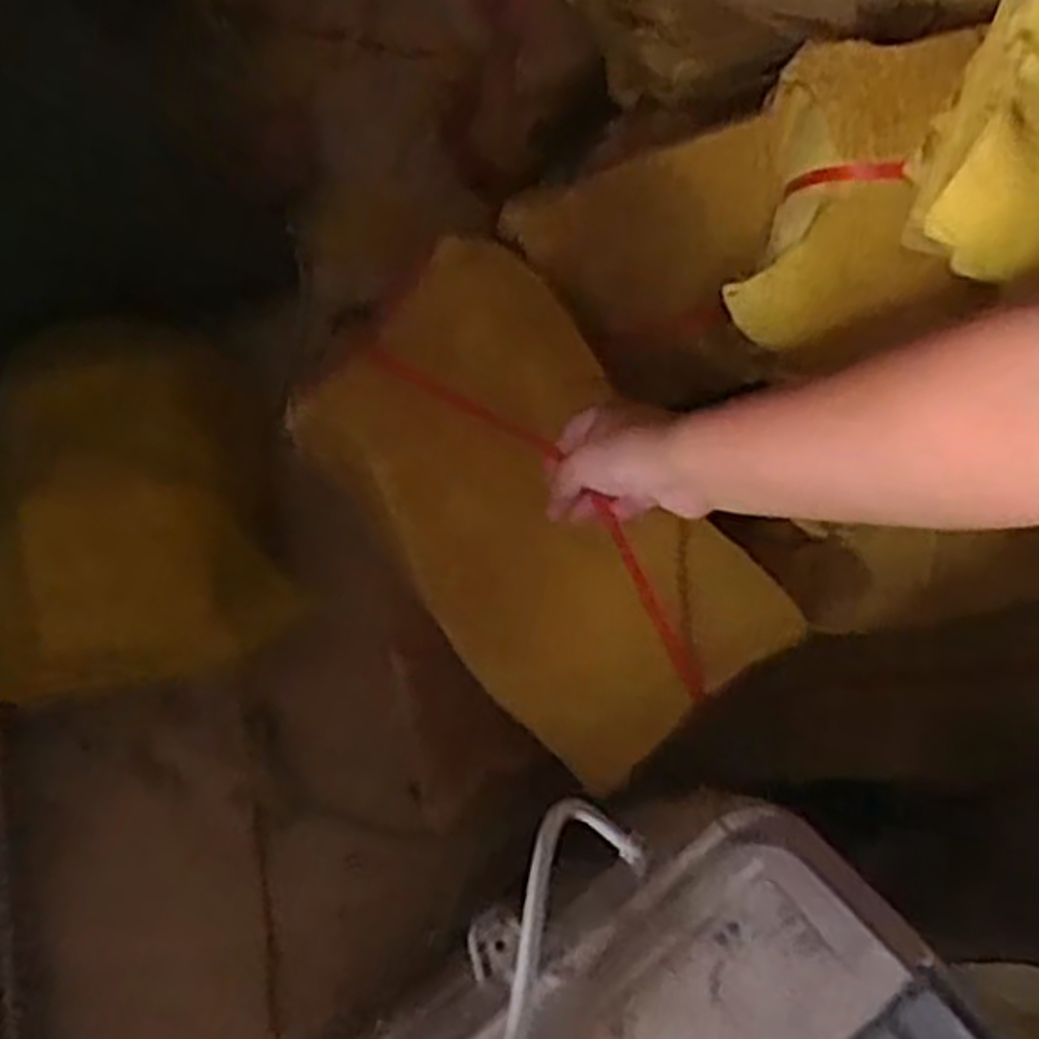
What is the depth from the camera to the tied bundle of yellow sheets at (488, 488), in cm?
75.8
